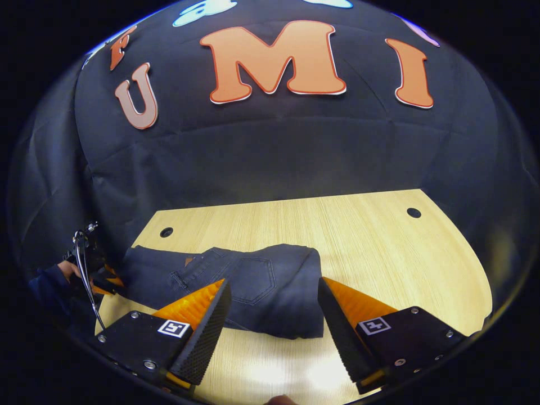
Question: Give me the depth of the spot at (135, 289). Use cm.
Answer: 32.3

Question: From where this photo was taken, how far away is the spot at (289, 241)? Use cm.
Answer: 44.5

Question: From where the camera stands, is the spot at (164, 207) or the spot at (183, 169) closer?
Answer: spot at (183, 169)

